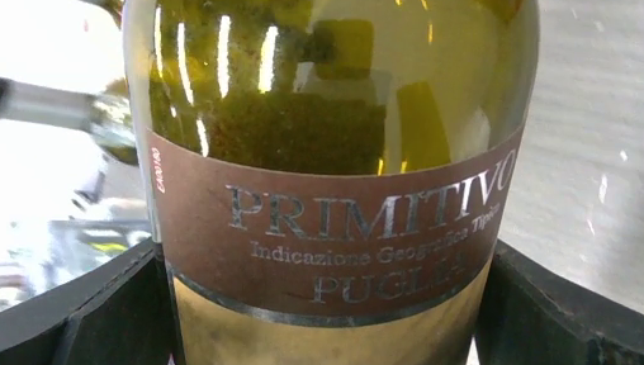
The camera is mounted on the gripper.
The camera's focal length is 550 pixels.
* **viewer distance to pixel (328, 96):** 71 millimeters
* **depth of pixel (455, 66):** 73 millimeters
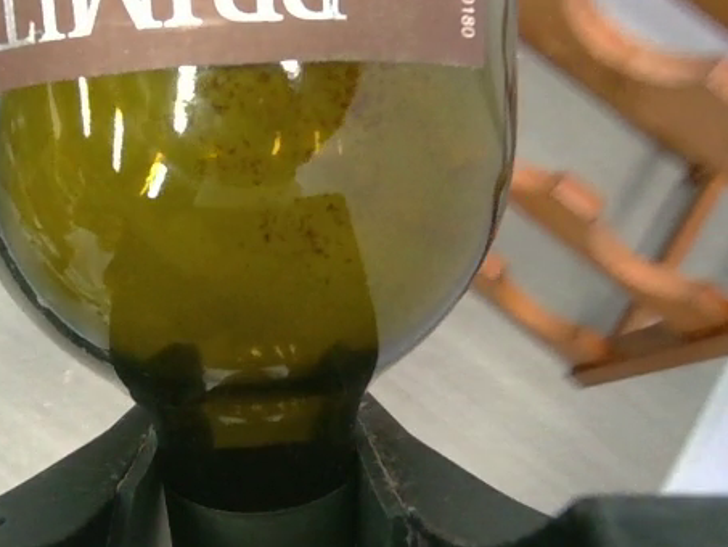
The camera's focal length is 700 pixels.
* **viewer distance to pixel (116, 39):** 73 millimeters
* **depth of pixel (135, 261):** 80 millimeters
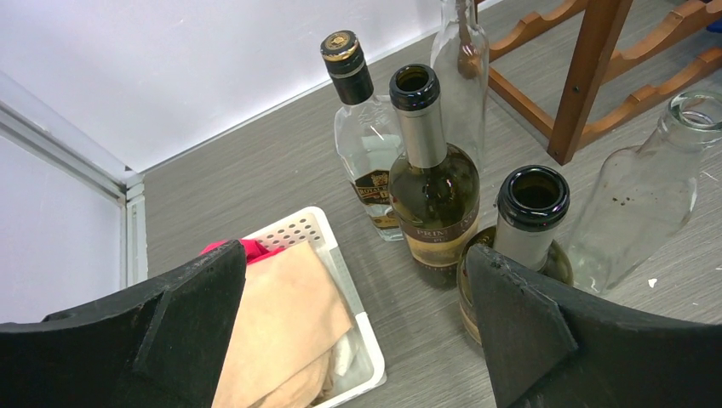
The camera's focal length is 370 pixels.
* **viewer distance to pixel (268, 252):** 453 millimeters
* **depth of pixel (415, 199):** 276 millimeters
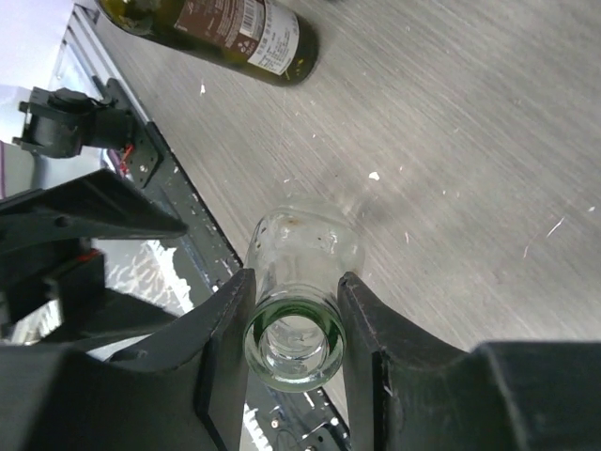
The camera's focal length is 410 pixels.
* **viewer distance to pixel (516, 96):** 305 millimeters
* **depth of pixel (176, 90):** 566 millimeters
